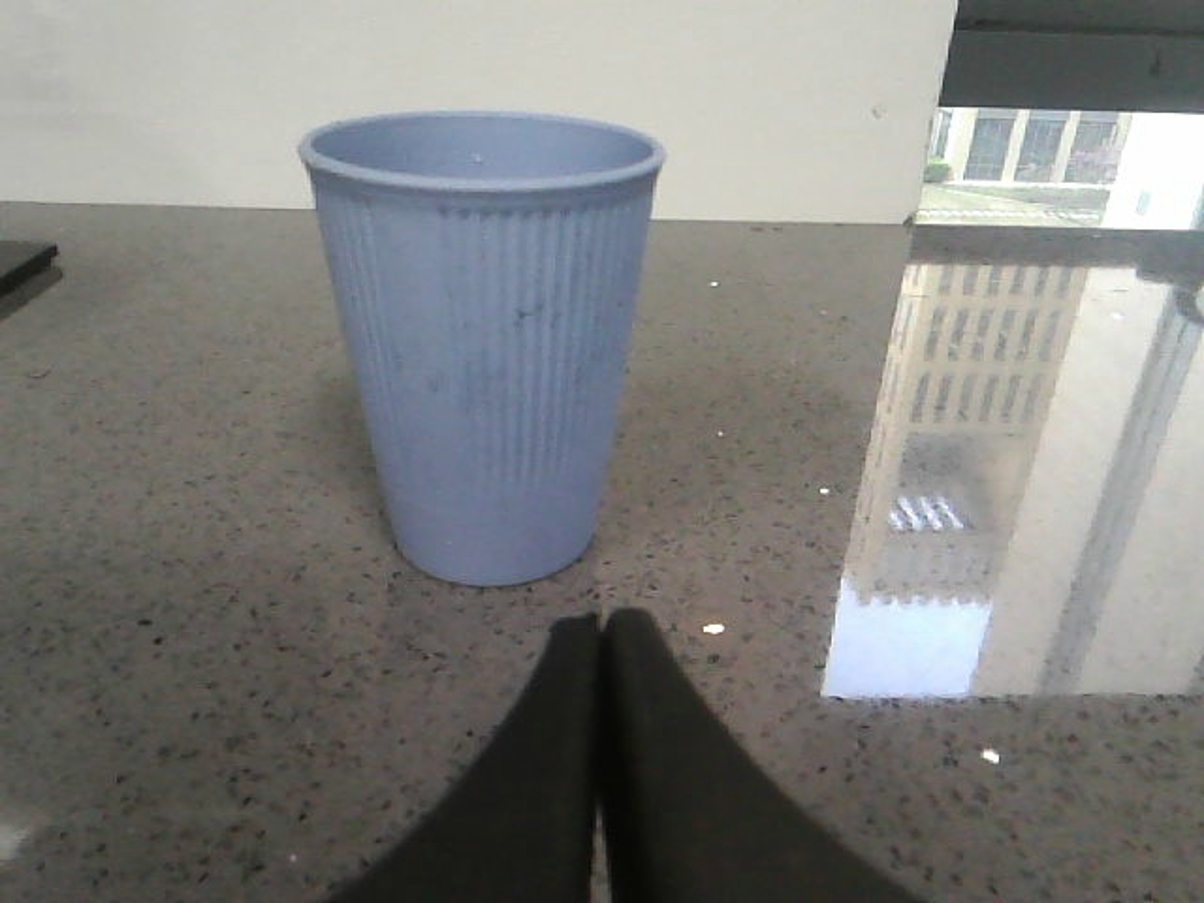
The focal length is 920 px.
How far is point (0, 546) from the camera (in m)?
0.25
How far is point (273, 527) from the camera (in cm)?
25.8
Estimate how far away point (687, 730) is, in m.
0.09
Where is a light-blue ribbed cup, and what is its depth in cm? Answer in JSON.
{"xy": [486, 234], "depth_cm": 18.3}
